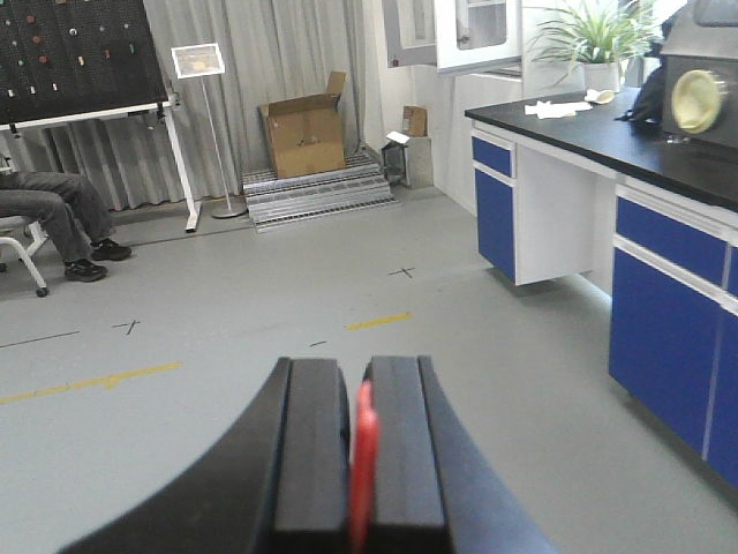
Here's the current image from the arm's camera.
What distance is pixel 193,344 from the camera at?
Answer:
It's 2.32 m away.
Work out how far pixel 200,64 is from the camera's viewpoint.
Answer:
Its depth is about 3.57 m.
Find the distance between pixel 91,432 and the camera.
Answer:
1.86 m, roughly.
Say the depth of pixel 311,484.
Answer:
It's about 0.08 m away.
